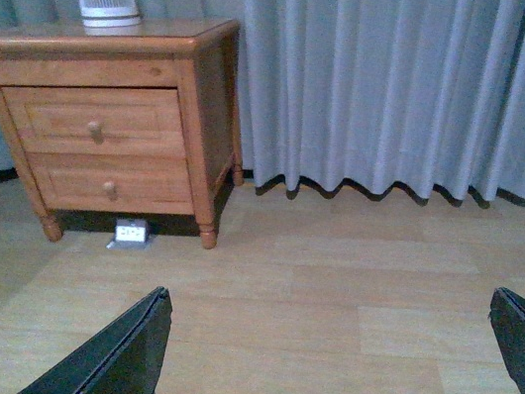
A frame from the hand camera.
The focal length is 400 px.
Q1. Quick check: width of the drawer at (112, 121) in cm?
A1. 14.2 centimeters

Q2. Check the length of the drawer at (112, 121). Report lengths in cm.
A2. 36.6 centimeters

